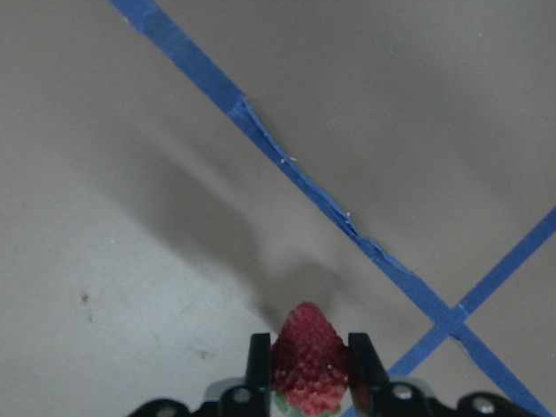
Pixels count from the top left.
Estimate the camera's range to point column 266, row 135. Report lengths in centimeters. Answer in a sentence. I'd say 15.5 cm.
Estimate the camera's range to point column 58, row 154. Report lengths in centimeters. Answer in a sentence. I'd say 14.4 cm.
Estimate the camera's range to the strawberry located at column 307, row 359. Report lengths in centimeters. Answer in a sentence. I'd say 14.0 cm.
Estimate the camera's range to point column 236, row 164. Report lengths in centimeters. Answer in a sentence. I'd say 15.6 cm.
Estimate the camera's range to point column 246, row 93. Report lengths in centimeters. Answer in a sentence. I'd say 15.0 cm.
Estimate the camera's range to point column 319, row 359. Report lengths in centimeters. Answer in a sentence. I'd say 14.0 cm.
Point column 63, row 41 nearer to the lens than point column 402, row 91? Yes.
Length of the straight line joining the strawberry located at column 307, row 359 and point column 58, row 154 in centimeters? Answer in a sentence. It's about 11.1 cm.
